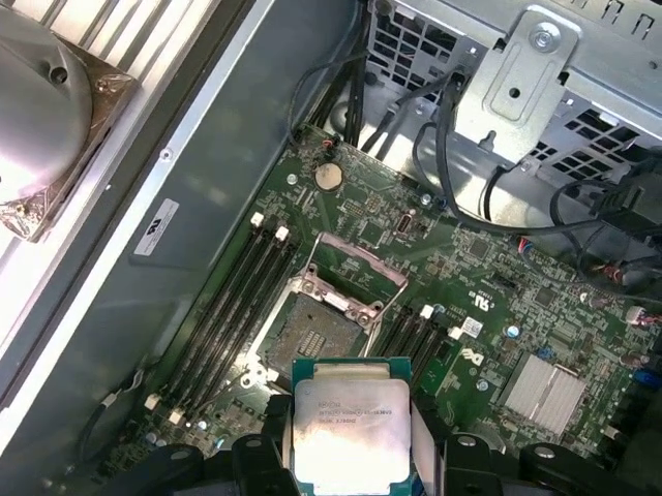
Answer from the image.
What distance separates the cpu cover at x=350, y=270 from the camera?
About 30.2 cm from the camera.
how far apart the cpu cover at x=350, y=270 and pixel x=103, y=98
My estimate is 24.3 cm.
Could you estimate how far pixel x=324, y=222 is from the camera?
I'd estimate 30.5 cm.
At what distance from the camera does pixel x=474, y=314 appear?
The depth is 29.7 cm.
